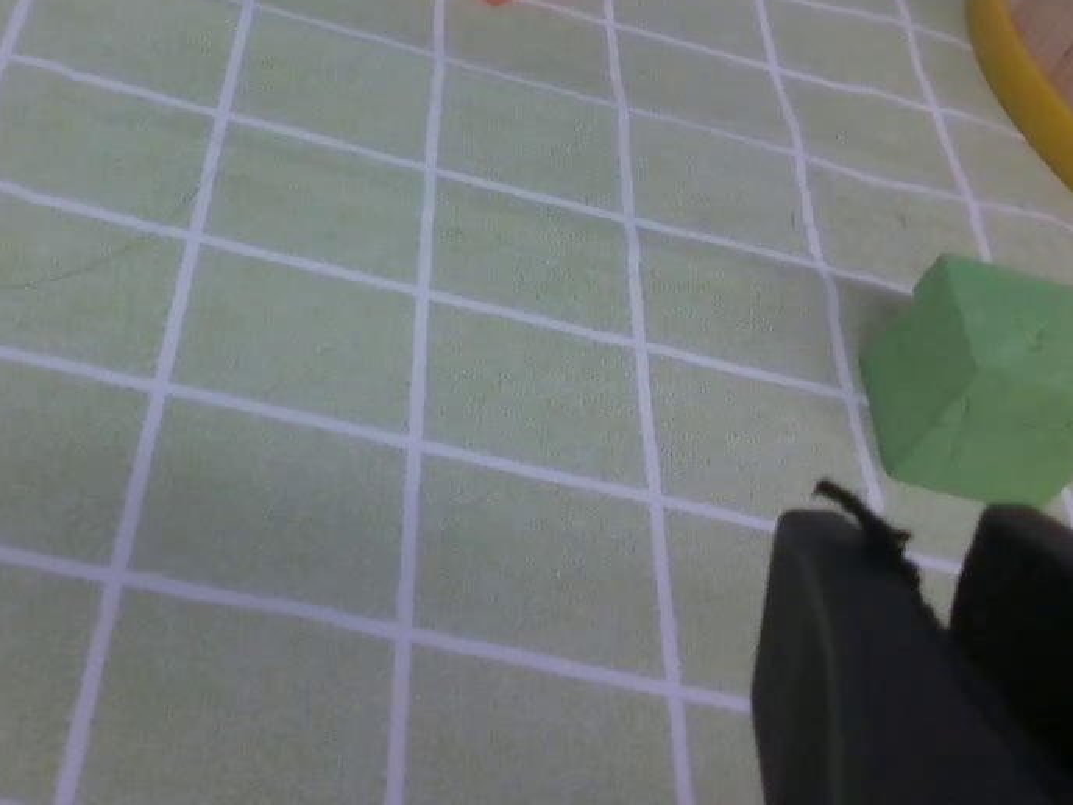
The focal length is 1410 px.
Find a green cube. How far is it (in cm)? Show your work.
Location: (994, 376)
Opposite edges: (965, 499), (1028, 273)
Apparent size = √((1028 - 965)² + (499 - 273)²) = 235 px
Actual size ≈ 4.8 cm
Distance = focal length · actual size / apparent size = 1410 · 4.8 / 235 = 28.8 cm
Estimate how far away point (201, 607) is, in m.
0.228
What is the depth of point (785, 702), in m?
0.107
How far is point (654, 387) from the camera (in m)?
0.290
